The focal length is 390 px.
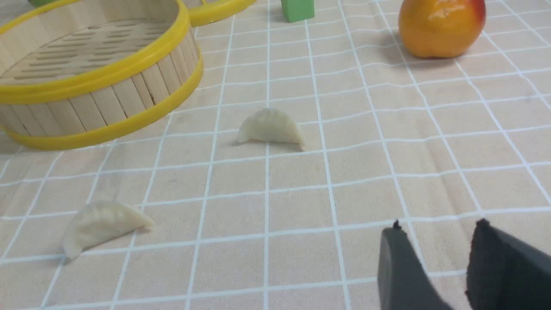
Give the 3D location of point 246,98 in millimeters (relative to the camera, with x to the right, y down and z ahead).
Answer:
(-38, -65, 398)

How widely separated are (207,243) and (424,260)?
144 mm

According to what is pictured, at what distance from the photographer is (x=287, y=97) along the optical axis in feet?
1.278

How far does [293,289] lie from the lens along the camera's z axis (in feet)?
0.787

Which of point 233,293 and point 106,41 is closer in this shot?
point 233,293

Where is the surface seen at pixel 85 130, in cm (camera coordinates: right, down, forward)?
(-18.2, -2.9, 36.0)

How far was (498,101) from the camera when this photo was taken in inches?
13.58

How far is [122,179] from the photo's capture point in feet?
1.086

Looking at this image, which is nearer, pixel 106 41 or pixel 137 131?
pixel 137 131

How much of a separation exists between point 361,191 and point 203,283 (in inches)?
5.05

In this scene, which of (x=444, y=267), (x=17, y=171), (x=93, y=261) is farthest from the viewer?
(x=17, y=171)

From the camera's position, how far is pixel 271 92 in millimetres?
399

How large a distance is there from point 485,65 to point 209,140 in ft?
0.914

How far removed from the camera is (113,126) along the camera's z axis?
36.6cm

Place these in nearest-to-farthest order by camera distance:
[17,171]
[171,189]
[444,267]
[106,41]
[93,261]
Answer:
[444,267] < [93,261] < [171,189] < [17,171] < [106,41]

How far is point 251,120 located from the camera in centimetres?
33.4

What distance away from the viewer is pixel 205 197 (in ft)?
1.001

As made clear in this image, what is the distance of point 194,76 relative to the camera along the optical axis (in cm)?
41.6

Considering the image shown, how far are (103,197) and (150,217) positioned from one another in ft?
0.165

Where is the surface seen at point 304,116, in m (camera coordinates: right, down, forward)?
(0.019, -0.043, 0.365)

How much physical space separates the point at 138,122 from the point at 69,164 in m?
0.071

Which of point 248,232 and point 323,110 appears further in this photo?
point 323,110

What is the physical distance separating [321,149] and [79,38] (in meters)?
0.351
